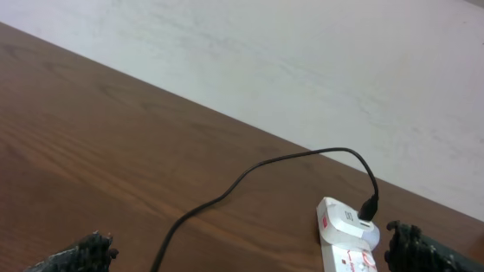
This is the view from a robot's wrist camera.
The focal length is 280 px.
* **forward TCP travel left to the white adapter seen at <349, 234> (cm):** 19.8
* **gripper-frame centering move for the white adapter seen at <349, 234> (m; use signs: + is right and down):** (+0.129, +0.158)
